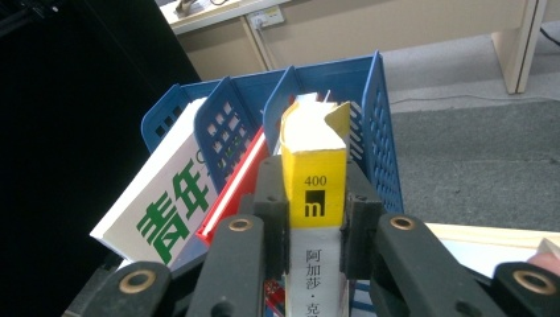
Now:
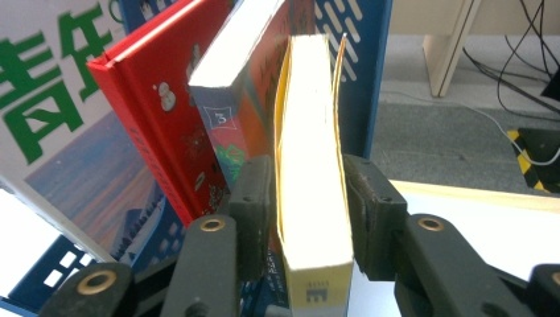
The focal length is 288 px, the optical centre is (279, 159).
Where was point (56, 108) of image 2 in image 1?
[175, 229]
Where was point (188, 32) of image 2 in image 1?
[242, 190]
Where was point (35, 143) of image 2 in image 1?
[167, 252]
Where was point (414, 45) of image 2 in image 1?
[480, 40]
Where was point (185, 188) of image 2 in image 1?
hidden
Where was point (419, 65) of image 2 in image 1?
[489, 60]
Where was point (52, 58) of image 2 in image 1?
[171, 203]
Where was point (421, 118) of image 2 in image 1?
[497, 120]
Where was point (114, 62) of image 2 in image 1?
[207, 232]
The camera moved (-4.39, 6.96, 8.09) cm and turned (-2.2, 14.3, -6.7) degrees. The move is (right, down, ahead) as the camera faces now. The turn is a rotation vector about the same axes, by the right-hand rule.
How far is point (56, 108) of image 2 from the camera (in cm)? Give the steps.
Same point in image 1: (175, 229)
Lens distortion: small
Without the rotation = (175, 229) rotated by (2.2, -14.3, 6.7) degrees = (77, 207)
Shift in y = 207 - 108 = 99 px
Pixels from centre = 207 - 159 = 48 px
Depth = (focal length * move down - pixels from centre * move ahead) / shift = (288 * 6.96 - 48 * 8.09) / 99 = (2004.48 - 388.32) / 99 = 1616.16 / 99 = 16.3 cm
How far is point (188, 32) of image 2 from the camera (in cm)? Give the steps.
Same point in image 1: (242, 190)
Lens distortion: small
Without the rotation = (242, 190) rotated by (2.2, -14.3, 6.7) degrees = (162, 171)
Shift in y = 171 - 32 = 139 px
Pixels from centre = 171 - 159 = 12 px
Depth = (focal length * move down - pixels from centre * move ahead) / shift = (288 * 6.96 - 12 * 8.09) / 139 = (2004.48 - 97.08) / 139 = 1907.4 / 139 = 13.7 cm
